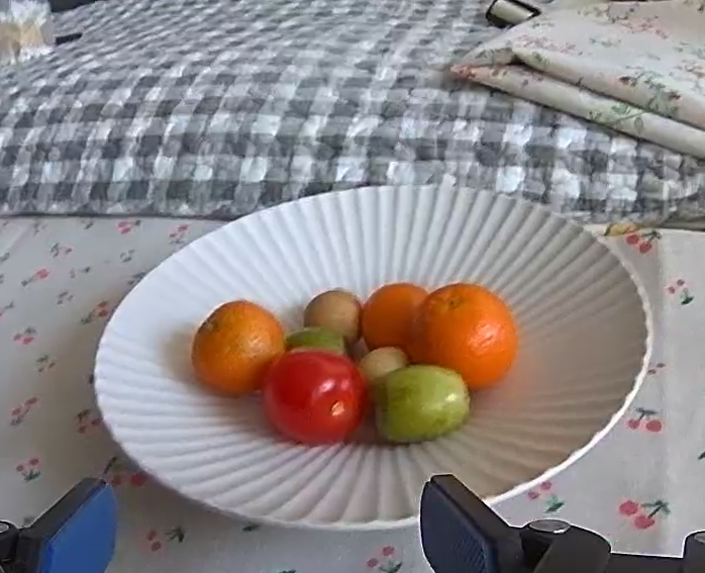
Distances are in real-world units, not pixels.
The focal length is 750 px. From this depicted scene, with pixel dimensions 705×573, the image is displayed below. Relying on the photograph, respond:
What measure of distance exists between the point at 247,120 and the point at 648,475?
325 mm

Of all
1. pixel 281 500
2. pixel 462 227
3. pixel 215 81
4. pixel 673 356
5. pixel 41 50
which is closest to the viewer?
pixel 281 500

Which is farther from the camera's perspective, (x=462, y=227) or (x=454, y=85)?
(x=454, y=85)

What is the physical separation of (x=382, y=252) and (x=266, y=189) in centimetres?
11.3

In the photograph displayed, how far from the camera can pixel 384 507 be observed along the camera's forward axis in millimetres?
211

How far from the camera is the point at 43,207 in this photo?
48.9 centimetres

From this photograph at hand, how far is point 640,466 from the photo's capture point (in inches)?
10.07

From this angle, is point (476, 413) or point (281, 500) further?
point (476, 413)

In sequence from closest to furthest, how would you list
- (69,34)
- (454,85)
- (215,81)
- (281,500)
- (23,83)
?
(281,500), (454,85), (215,81), (23,83), (69,34)

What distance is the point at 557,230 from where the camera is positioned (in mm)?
327

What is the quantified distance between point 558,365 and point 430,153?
0.181 m

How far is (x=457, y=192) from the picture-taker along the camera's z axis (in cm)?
36.5

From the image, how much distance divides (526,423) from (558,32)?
0.343 m

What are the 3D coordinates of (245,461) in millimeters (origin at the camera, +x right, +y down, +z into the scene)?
(-36, 60, 251)

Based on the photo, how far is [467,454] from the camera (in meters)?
0.244

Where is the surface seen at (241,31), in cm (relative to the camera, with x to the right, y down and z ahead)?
(-9.7, -23.3, 65.7)

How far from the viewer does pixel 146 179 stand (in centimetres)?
46.7

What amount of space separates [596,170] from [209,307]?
0.217 meters

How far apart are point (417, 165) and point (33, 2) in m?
0.498

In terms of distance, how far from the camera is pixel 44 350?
36.2 cm

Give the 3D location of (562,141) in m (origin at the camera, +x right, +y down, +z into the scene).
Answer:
(0.118, -0.081, 0.406)

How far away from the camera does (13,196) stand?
500 mm

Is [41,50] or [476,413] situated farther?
[41,50]
